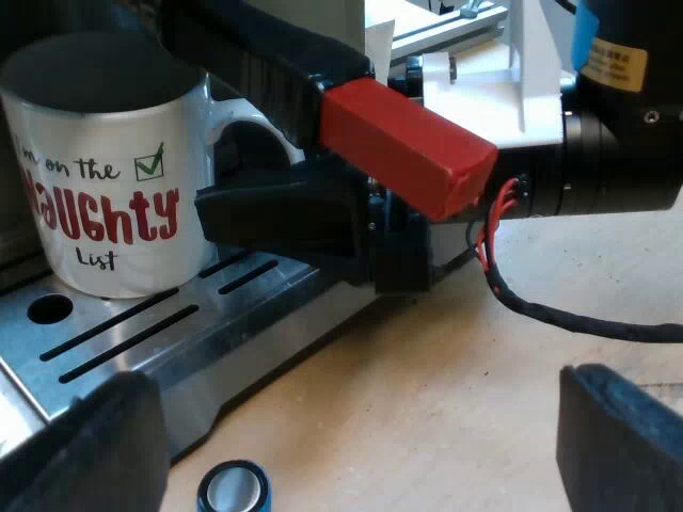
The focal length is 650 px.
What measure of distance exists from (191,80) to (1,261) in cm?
13.3

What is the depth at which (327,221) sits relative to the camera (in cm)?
23.4

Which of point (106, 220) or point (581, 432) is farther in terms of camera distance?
point (106, 220)

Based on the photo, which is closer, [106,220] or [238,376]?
[106,220]

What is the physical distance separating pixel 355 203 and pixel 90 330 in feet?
0.463

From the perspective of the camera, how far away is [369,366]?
14.09 inches

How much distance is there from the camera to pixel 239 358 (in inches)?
11.70

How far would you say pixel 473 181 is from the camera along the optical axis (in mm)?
161

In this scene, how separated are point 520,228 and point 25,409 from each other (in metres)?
0.338

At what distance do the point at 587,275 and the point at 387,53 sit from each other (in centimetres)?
25.0

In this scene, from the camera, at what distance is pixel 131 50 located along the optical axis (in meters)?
0.287

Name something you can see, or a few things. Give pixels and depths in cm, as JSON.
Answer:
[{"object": "table", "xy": [448, 384], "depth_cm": 35.4}, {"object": "white mug", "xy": [107, 181], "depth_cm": 25.6}, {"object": "blue tamper", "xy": [233, 489], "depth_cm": 22.3}]

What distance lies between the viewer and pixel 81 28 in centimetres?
29.2

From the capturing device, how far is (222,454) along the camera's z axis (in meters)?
0.310

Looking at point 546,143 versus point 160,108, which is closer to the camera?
point 160,108

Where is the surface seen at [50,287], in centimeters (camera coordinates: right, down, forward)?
(-13.8, 0.7, 30.0)

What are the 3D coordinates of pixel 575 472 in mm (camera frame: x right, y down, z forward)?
(39, 34, 112)

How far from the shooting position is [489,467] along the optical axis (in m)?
0.317
